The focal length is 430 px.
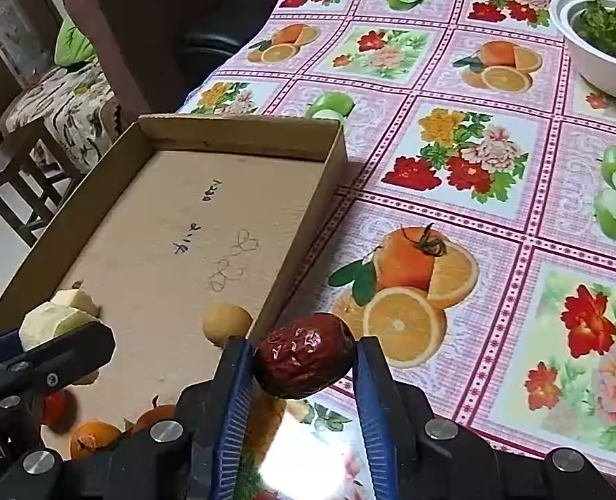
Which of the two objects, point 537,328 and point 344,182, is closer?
point 537,328

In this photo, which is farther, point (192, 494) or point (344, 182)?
point (344, 182)

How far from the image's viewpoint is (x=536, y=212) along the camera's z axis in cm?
24.5

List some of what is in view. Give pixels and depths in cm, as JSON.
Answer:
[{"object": "small tan round fruit", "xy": [226, 319], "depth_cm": 23.0}, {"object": "wrinkled red date", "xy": [302, 356], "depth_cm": 11.8}, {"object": "flowered tablecloth", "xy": [603, 246], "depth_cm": 21.5}]

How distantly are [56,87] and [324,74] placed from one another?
221.4 centimetres

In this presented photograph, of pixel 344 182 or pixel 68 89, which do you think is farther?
pixel 68 89

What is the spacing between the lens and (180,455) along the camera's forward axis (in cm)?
7.1

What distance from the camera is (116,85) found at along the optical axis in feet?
4.305

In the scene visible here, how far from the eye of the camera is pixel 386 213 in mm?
279

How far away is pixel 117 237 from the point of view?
0.327 m

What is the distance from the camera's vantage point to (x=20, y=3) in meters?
2.232

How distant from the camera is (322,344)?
118 mm

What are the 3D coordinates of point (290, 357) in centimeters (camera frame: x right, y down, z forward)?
(-0.5, 3.0, 11.9)

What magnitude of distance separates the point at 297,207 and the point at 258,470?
17.4 cm

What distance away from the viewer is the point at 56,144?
1.649 metres

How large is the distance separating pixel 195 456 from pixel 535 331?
0.192 metres

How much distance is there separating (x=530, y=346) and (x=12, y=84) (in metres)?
3.364

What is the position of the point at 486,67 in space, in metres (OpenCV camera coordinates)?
(0.164, -0.165, 0.345)
